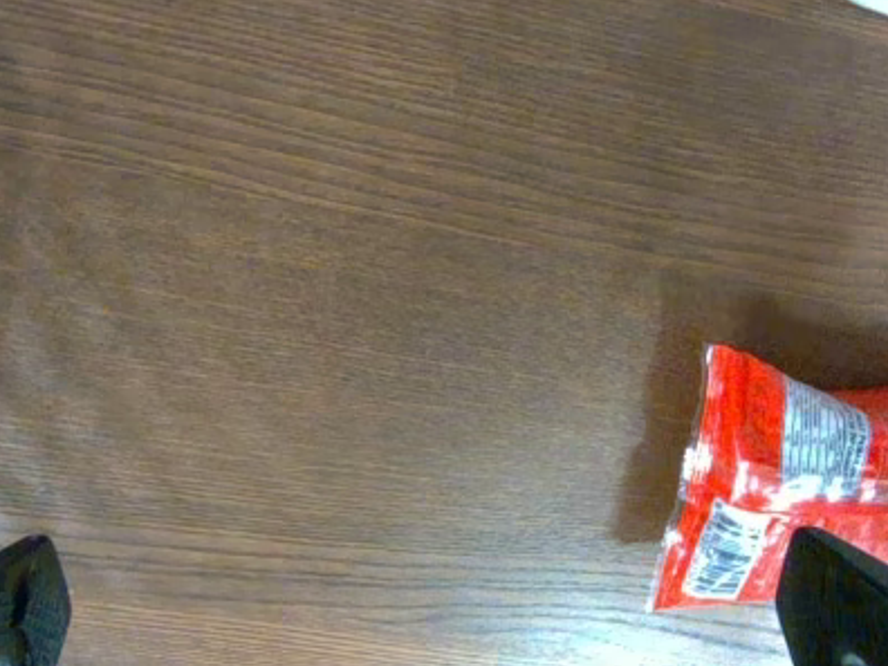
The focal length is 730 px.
For the fingertips to be even with the red snack bag near 882,463, the arm must advance 15.6 cm.
The left/right displacement of the red snack bag near 882,463 relative to the tool tip is 17.6 cm to the right.
